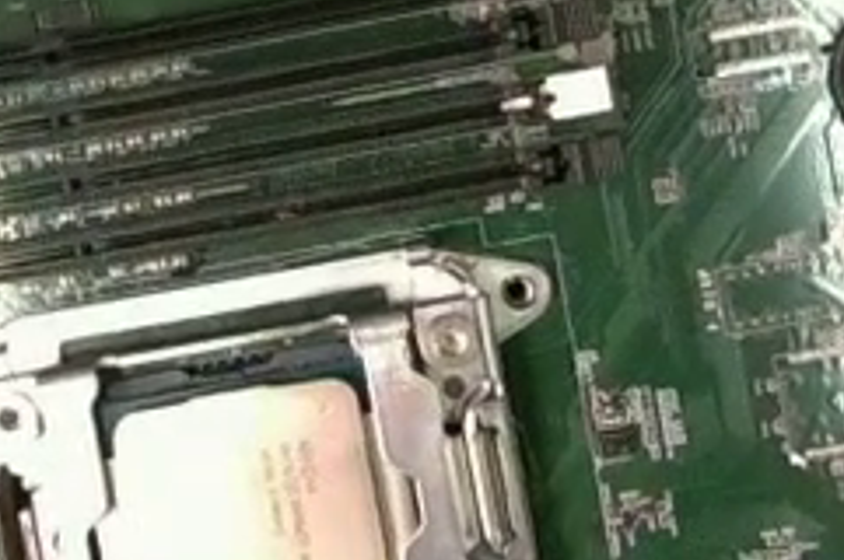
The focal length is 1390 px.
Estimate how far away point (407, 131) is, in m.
0.219
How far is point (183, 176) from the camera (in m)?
0.221
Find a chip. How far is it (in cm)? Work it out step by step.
Pixel: (250, 488)
Opposite edges: (107, 557), (375, 508)
Size in the image = sqrt((375 - 107)**2 + (557 - 508)**2) = 272 px
Physical size ~ 4.3 cm
Distance = focal length * physical size / size in the image = 1390 * 4.3 / 272 = 22.0 cm
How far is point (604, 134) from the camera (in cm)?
21.3
